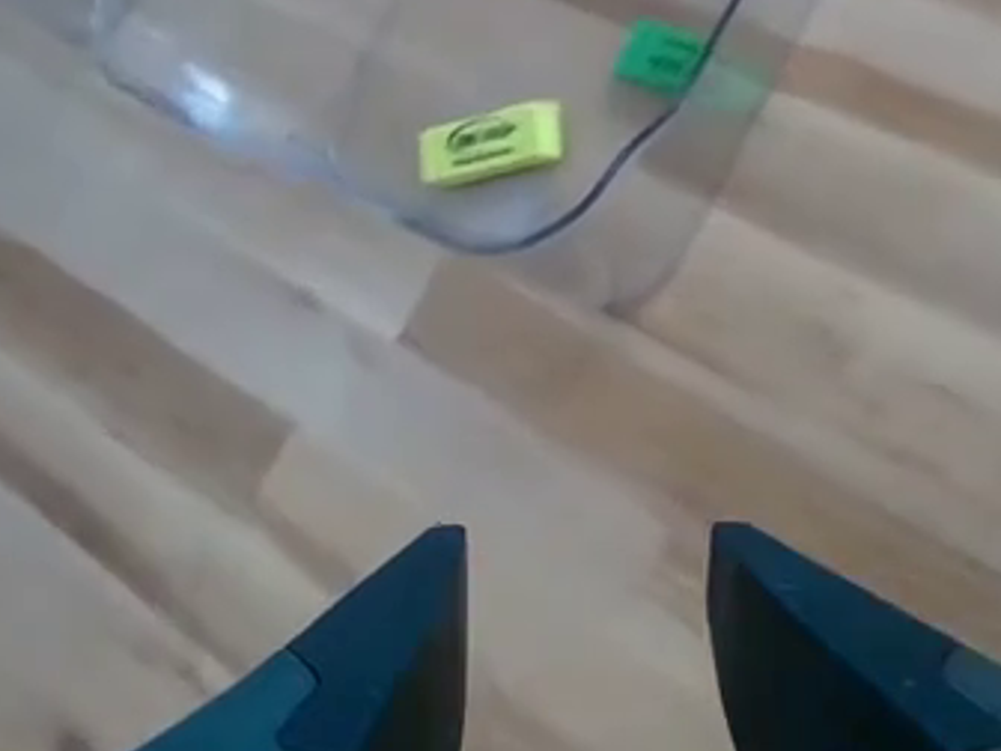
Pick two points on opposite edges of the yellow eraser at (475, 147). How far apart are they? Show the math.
Physical size ≈ 5.2 cm
Opposite edges: (420, 162), (561, 126)
Size in pixels = √((561 − 420)² + (162 − 126)²) = 146 px
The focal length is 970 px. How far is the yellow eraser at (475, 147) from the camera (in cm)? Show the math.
Depth = focal length × physical size / size in pixels = 970 × 5.2 / 146 = 34.5 cm
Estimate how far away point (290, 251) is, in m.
0.36
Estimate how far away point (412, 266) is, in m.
0.35
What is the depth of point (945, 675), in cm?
7.0
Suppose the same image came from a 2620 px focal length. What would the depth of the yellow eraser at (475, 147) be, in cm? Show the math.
Depth = focal length × physical size / size in pixels = 2620 × 5.2 / 146 = 93.3 cm
